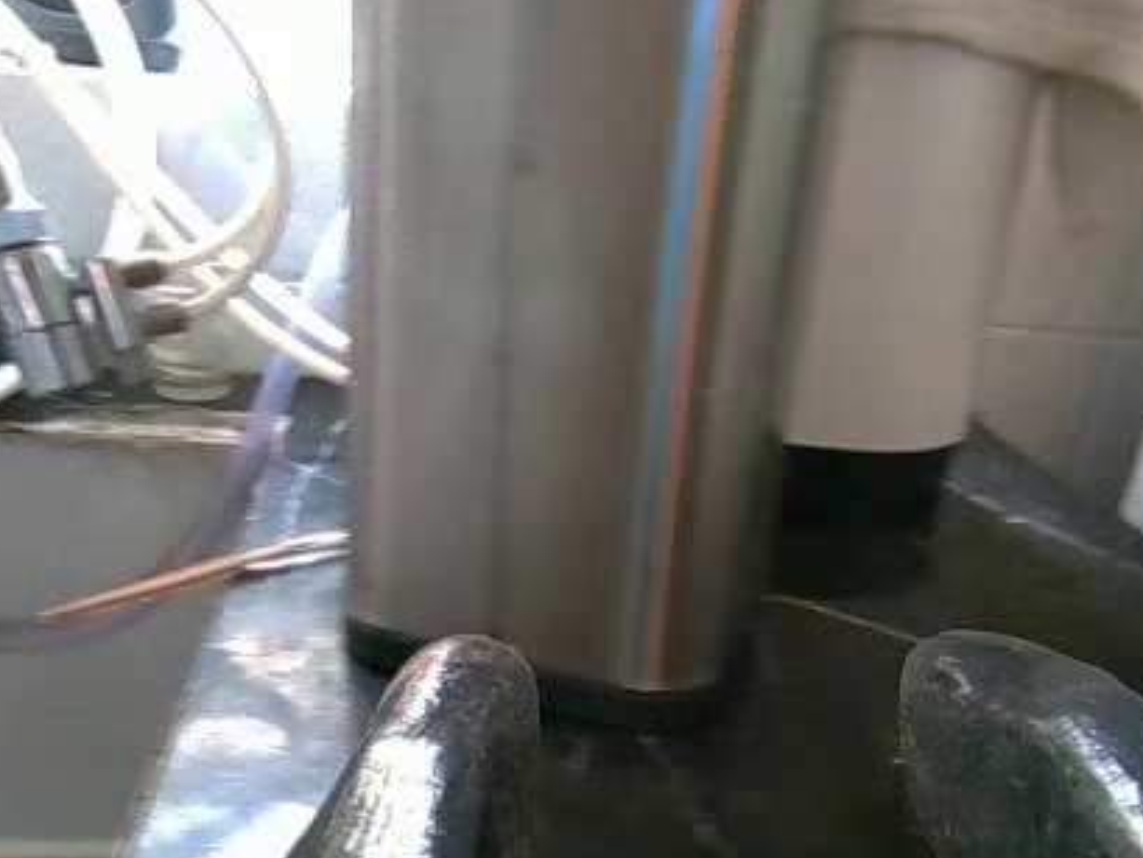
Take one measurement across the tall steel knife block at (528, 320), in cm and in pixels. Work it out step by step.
Actual span ≈ 10.4 cm
Edge pixels: (352, 317), (774, 325)
Apparent span = sqrt((774 - 352)^2 + (325 - 317)^2) = 422 px
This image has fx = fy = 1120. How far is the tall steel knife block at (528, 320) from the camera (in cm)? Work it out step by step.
Depth = focal length * actual span / apparent span = 1120 * 10.4 / 422 = 27.6 cm
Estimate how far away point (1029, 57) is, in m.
0.375
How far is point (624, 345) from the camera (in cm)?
25.9
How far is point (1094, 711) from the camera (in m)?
0.072
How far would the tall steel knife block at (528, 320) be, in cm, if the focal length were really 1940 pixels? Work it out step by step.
Depth = focal length * actual span / apparent span = 1940 * 10.4 / 422 = 47.8 cm
